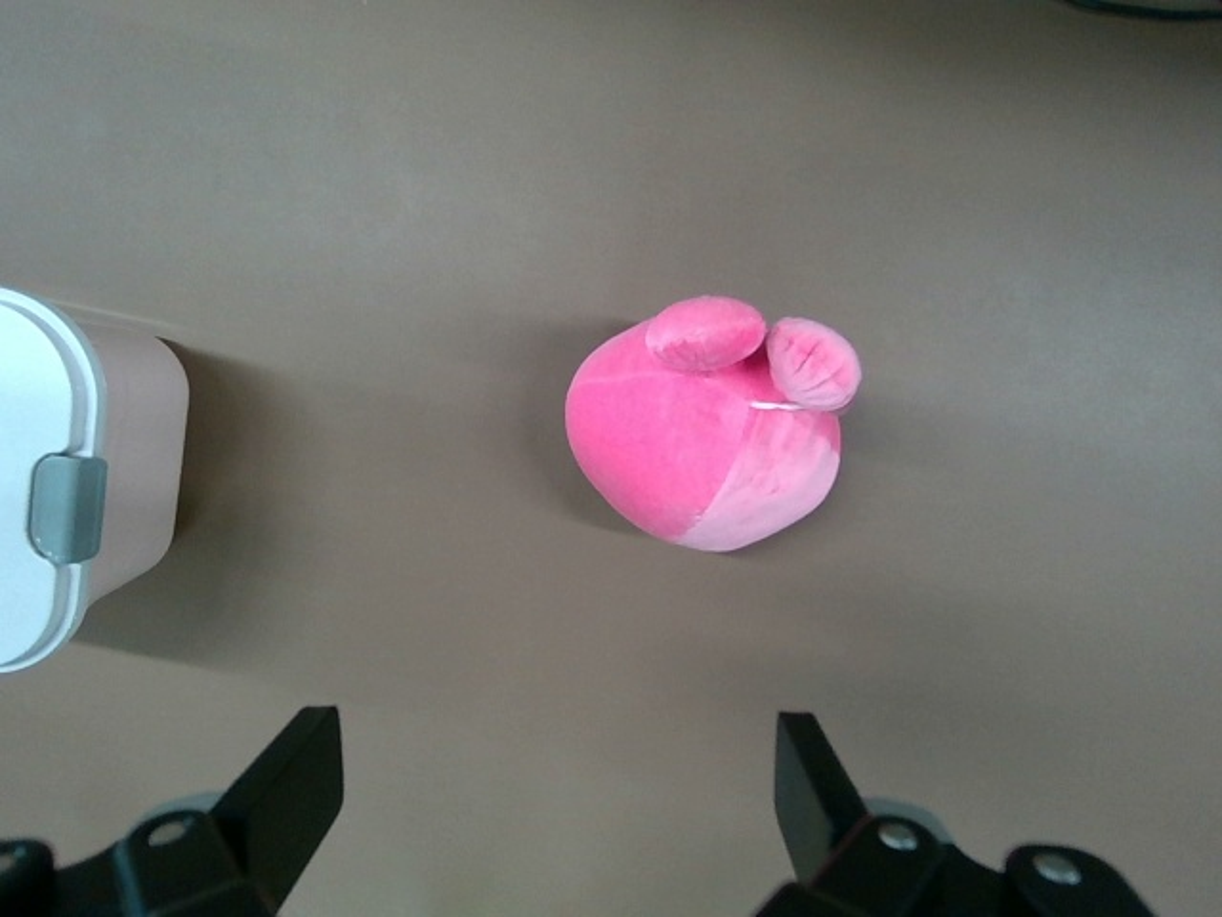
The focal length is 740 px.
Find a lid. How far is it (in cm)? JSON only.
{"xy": [52, 386], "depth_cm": 42.6}
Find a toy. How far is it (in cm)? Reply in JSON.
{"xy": [701, 425], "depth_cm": 42.5}
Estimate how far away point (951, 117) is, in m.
0.53
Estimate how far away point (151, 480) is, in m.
0.52
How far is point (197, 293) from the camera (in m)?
0.56
